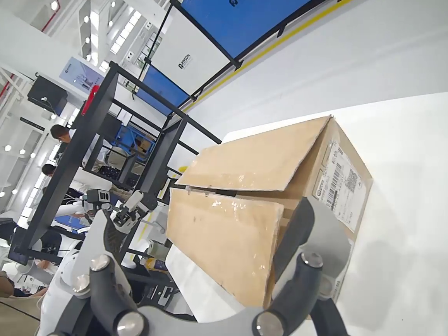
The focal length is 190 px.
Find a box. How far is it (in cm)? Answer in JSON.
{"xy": [231, 235], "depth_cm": 24.7}
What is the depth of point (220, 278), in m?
0.241
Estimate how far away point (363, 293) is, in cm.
24.1
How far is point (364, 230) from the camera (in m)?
0.271
